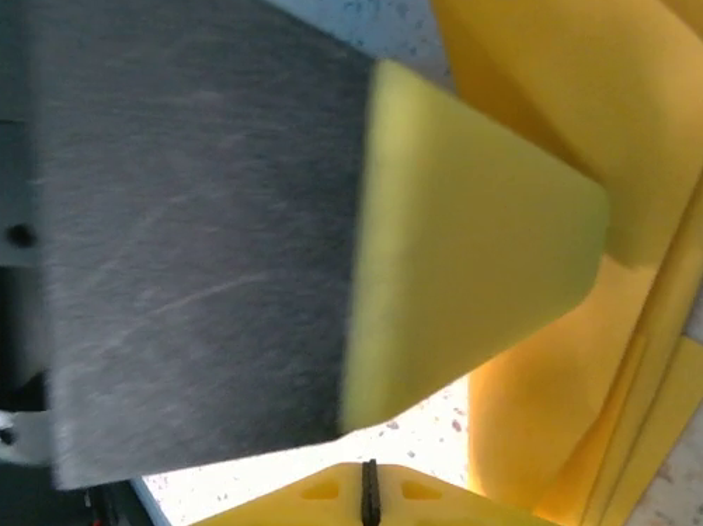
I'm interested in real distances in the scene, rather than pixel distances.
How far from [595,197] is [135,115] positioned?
0.050 meters

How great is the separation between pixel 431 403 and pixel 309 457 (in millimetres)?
58

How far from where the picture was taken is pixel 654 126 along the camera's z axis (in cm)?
7.5

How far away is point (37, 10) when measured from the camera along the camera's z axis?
0.151 ft

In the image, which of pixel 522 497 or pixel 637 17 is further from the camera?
pixel 522 497

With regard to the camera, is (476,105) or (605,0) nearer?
(605,0)

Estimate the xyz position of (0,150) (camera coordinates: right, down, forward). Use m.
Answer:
(-0.037, -0.012, 0.058)

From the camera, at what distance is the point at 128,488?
0.321 meters

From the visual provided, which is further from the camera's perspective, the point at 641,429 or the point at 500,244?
the point at 641,429

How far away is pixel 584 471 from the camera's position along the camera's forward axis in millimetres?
88

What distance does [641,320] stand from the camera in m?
0.079

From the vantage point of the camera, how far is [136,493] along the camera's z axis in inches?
12.48

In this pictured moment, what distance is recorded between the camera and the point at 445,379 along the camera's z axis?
0.188ft

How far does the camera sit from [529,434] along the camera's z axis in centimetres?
9.6

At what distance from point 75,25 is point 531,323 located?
0.177 ft

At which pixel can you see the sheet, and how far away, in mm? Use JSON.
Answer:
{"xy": [571, 72], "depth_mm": 84}

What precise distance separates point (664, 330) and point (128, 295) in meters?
0.071

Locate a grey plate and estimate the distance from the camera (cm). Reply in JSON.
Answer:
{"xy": [194, 213], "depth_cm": 4.9}

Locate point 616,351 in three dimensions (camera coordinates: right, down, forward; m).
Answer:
(0.040, 0.013, 0.082)
